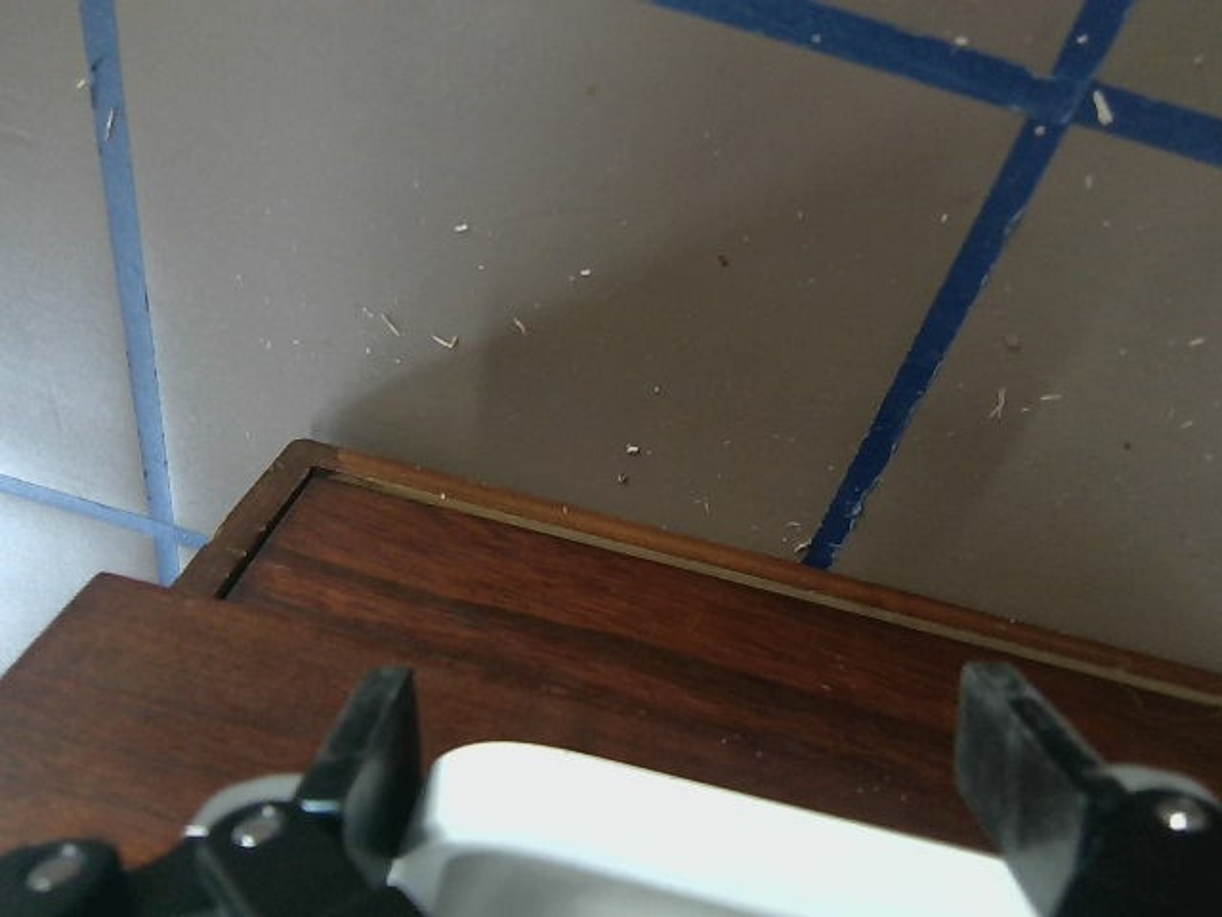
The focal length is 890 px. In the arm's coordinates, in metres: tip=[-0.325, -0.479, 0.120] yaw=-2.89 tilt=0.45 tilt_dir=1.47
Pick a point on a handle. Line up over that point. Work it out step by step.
Handle: pixel (707, 841)
Spot straight below the gripper: (743, 343)
Gap right in the picture ≈ 0.006 m (measured parallel to the ground, though from here the point appears left of the landing spot)
Gap up in the picture ≈ -0.015 m
Picture right, in the arm's axes = (cos(yaw), sin(yaw)) = (cos(-2.89), sin(-2.89)) = (-0.969, -0.249)
Picture up, in the arm's axes = (-sin(yaw), cos(yaw)) = (0.249, -0.969)
Move = gap right × picture right + gap up × picture up = 0.006 × (-0.969, -0.249) + (-0.015) × (0.249, -0.969) = (-0.010, 0.013) m
Goal = tip + move = (-0.325, -0.479) + (-0.010, 0.013) = (-0.335, -0.466) m
Length of the move = √((-0.010)² + 0.013²) = 0.016 m
Lined up already (within 0.02 m)? 0.016 < 0.02, so yes
